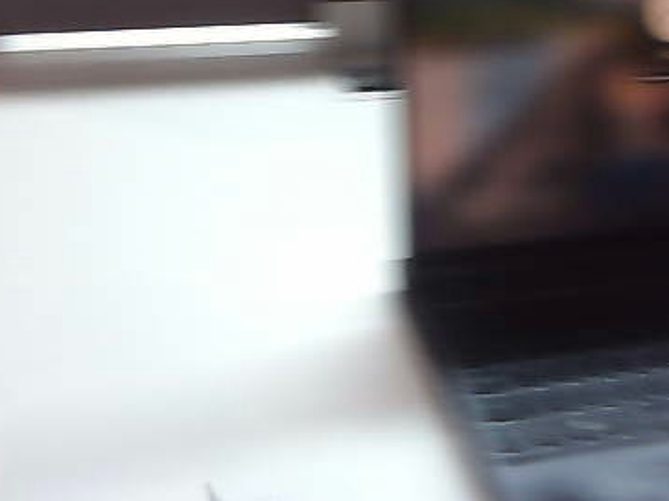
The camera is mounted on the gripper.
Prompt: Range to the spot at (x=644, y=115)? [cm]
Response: 48.2cm.

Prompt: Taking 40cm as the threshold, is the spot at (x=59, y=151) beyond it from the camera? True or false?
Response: True.

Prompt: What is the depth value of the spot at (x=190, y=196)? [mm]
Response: 612mm.

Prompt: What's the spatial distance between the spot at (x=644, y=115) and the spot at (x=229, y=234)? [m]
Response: 0.278m.

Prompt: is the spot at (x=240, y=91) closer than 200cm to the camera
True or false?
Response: True.

